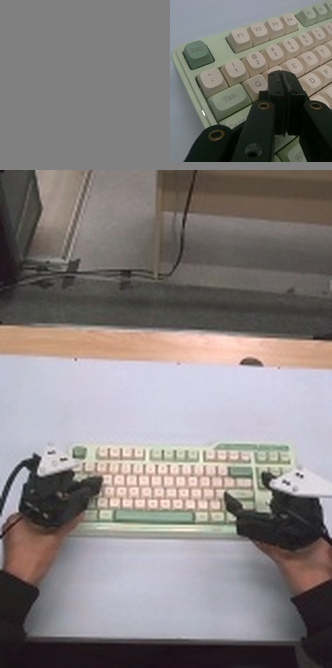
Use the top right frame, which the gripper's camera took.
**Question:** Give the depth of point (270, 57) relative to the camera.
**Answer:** It's about 12 cm away.

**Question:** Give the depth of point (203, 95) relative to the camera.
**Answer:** It's about 11 cm away.

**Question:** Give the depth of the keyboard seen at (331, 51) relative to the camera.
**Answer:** It's about 14 cm away.

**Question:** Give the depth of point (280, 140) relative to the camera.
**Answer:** It's about 10 cm away.

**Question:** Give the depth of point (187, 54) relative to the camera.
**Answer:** It's about 11 cm away.

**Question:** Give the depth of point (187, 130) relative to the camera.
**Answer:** It's about 12 cm away.

